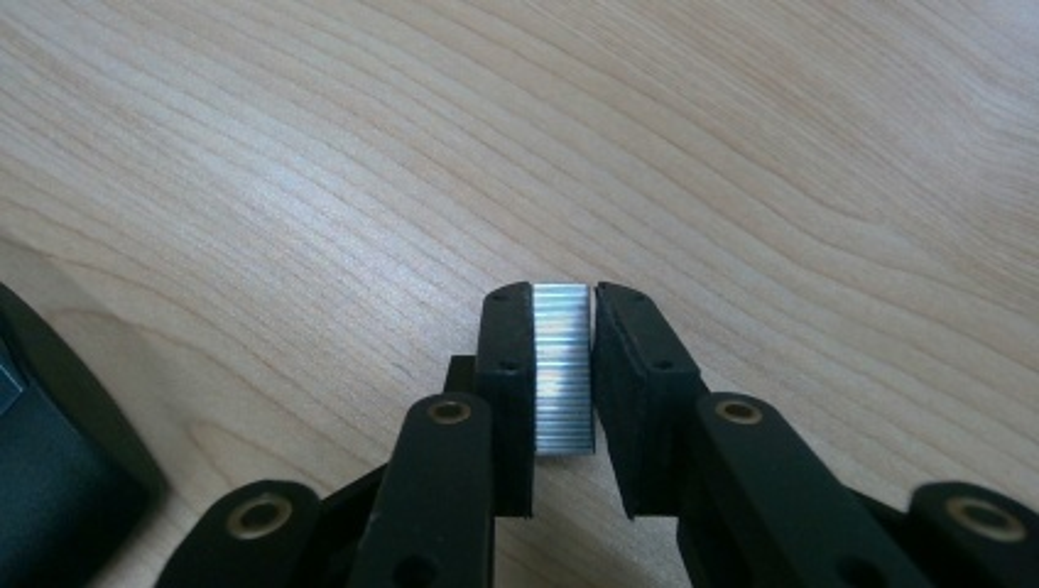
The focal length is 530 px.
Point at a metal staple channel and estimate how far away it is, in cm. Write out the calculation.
Position in the image: (564, 432)
Opposite edges: (563, 285), (563, 454)
Size in pixels = 454 - 285 = 169 px
True size ~ 3.0 cm
Depth = focal length * true size / size in pixels = 530 * 3.0 / 169 = 9.4 cm
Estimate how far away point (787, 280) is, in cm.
12.7
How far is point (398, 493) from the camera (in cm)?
5.6
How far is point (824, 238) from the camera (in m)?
0.131
